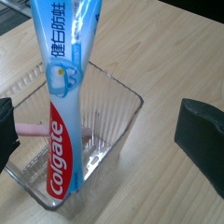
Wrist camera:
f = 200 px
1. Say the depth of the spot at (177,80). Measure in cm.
The camera is 33.1 cm from the spot at (177,80).
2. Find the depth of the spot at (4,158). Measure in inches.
Approximately 3.2 in.
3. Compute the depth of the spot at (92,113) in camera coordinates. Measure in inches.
About 9.2 in from the camera.
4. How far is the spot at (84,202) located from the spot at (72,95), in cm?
12.4 cm or so.
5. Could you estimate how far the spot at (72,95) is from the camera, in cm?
Approximately 15.4 cm.
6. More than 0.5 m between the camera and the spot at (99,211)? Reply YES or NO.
NO
